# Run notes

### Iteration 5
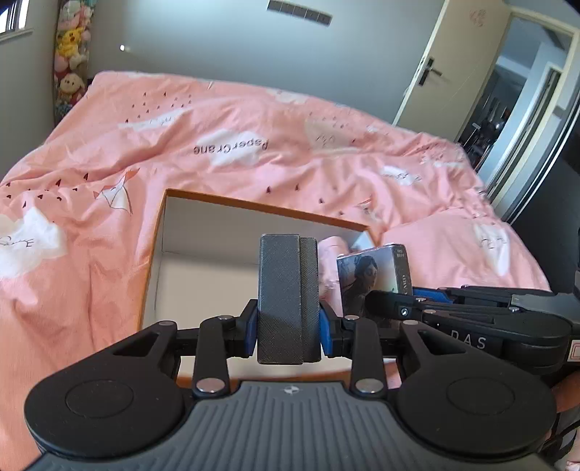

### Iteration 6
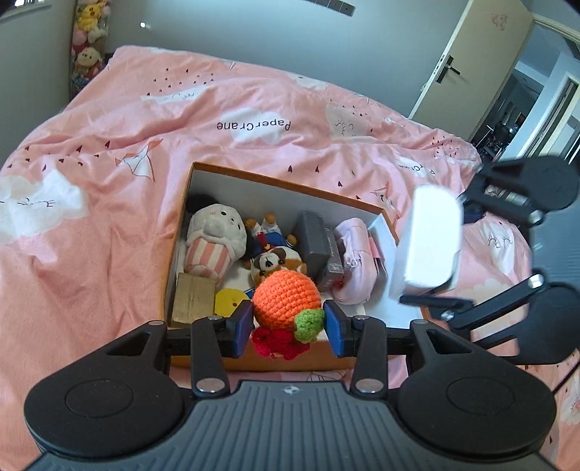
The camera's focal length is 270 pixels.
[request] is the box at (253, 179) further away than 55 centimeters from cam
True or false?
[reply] False
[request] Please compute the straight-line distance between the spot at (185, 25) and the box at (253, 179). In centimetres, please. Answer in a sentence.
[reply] That's roughly 170.8 centimeters.
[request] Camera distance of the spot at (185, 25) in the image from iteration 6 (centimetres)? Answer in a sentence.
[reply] I'd estimate 122.2 centimeters.
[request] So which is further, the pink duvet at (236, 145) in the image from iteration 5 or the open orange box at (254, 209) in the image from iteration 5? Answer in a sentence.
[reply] The pink duvet is the more distant one.
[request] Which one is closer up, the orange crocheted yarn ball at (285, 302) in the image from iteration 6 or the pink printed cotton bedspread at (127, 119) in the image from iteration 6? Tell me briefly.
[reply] Closer: the orange crocheted yarn ball
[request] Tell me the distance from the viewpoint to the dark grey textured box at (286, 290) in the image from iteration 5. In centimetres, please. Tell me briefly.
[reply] Somewhere near 13.9 centimeters.
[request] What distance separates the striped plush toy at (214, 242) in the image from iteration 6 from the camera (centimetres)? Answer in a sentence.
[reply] Its depth is about 31.5 centimeters.
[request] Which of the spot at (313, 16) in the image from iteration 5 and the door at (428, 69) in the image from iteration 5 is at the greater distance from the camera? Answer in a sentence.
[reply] The door at (428, 69) in the image from iteration 5, it's more distant.
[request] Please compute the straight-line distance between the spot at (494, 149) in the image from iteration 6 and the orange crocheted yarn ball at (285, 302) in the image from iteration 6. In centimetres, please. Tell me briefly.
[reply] 473.8 centimeters
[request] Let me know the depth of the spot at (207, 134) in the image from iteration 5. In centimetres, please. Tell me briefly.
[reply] Roughly 58.3 centimeters from the viewpoint.
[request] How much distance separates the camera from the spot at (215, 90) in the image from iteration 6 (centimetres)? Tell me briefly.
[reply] Looks like 57.3 centimeters.
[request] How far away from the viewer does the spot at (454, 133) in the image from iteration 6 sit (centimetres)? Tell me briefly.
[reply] Looks like 191.8 centimeters.
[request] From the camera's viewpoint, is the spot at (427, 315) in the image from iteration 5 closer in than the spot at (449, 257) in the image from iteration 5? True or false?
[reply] True
